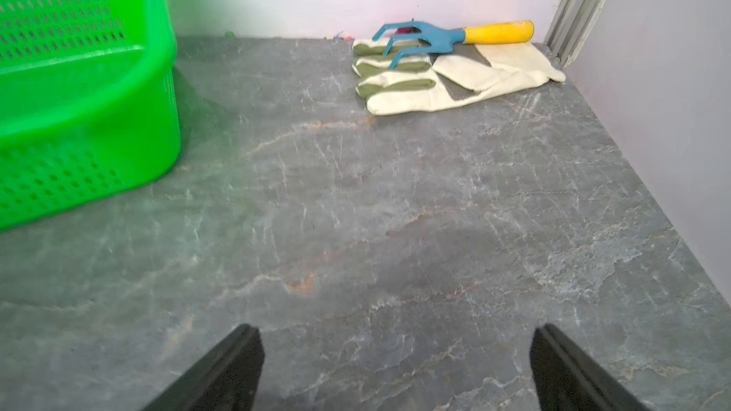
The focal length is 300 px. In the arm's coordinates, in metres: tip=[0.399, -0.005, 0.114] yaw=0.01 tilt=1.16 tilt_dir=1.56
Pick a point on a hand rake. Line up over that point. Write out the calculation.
Hand rake: at (427, 38)
Going straight down, the gripper lands at: (380, 392)
Error right in the picture ≈ 0.043 m
Error up in the picture ≈ 0.328 m
Picture right, in the arm's axes = (cos(yaw), sin(yaw)) = (cos(0.01), sin(0.01)) = (1.000, 0.010)
Picture up, in the arm's axes = (-sin(yaw), cos(yaw)) = (-0.010, 1.000)
Move = error right × picture right + error up × picture up = 0.043 × (1.000, 0.010) + 0.328 × (-0.010, 1.000) = (0.040, 0.328) m
New position = tip + move = (0.399, -0.005) + (0.040, 0.328) = (0.439, 0.323) m
Length of the move = √(0.040² + 0.328²) = 0.330 m
Lined up already (within 0.02 m)? 0.330 ≥ 0.02, so no
